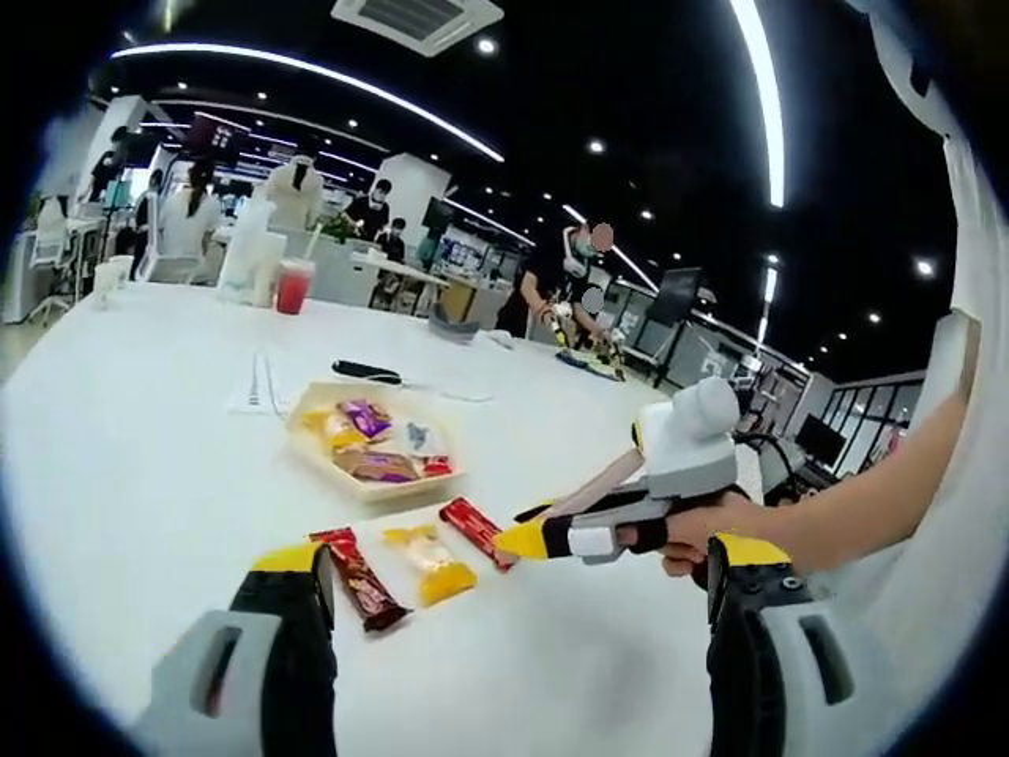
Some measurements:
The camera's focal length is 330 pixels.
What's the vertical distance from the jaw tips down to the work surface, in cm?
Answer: 14.2 cm.
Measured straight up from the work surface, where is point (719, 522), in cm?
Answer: 14.3 cm.
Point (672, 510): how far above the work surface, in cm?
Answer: 13.4 cm.
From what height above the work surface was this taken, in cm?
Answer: 22.4 cm.
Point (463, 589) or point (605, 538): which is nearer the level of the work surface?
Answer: Point (463, 589).
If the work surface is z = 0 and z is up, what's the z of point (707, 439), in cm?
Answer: 18.7 cm.
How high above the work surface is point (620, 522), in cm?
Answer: 11.6 cm.
